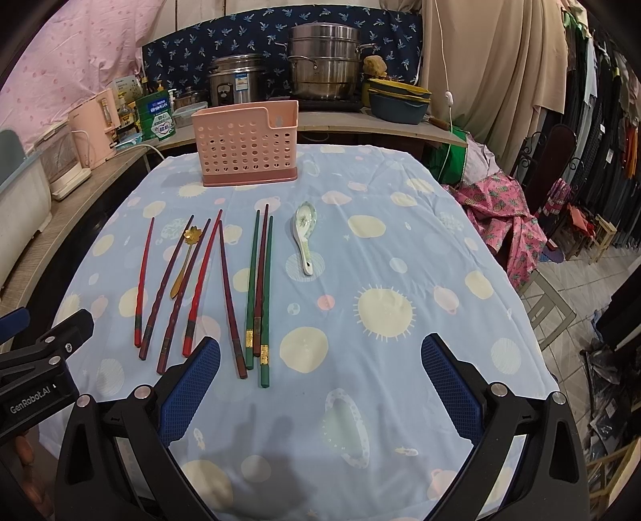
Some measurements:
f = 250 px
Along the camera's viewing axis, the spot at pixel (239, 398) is 18.8 cm out.
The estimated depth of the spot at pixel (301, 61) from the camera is 65.0 cm.
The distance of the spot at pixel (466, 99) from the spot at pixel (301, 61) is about 85.3 cm.
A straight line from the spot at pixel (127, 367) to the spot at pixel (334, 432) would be 22.1 cm long.
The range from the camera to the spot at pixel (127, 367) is 18.8 cm.
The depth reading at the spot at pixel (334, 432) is 17.3 cm.
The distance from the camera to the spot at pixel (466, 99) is 88.3 cm.
